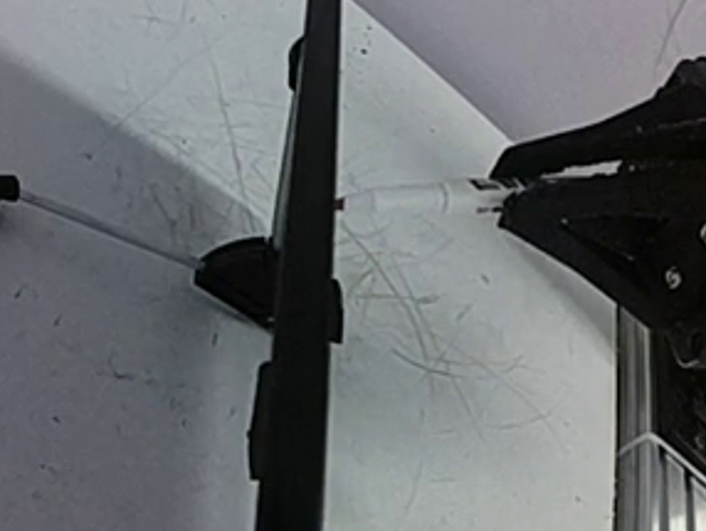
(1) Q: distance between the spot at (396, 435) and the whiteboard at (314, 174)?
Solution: 30.7 cm
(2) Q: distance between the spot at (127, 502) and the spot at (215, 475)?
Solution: 4.2 cm
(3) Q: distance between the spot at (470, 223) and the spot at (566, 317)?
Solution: 9.8 cm
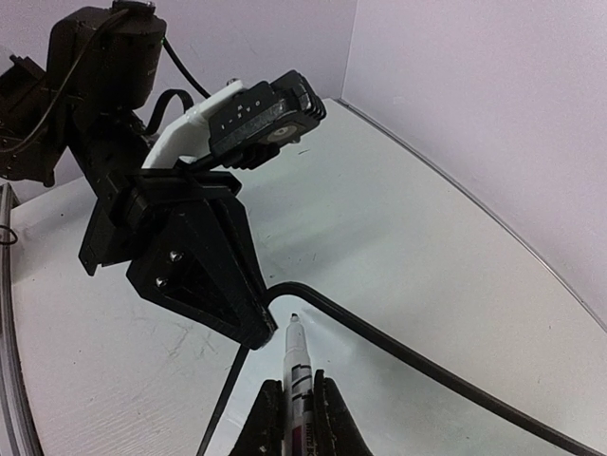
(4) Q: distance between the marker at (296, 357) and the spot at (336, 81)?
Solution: 74.5 cm
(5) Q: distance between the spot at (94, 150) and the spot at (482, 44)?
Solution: 55.8 cm
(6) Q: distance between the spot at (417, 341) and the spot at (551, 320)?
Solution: 23.2 cm
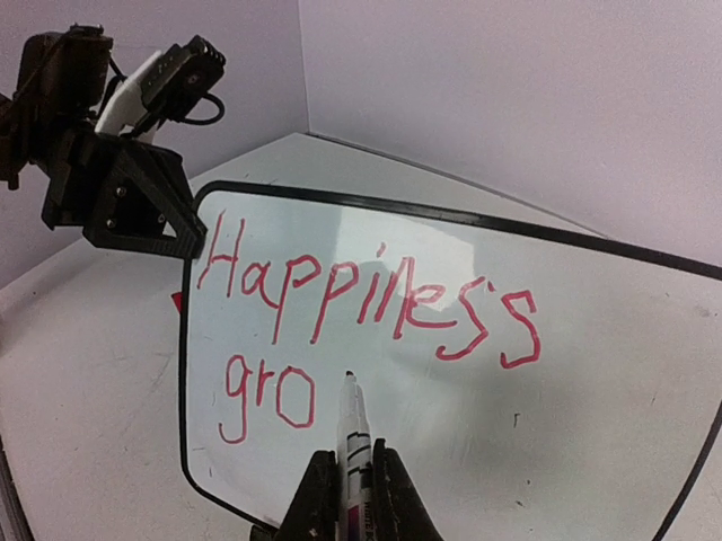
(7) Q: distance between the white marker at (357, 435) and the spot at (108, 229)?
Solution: 19.7 cm
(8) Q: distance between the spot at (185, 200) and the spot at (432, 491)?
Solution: 20.9 cm
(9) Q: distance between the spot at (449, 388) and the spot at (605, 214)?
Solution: 49.3 cm
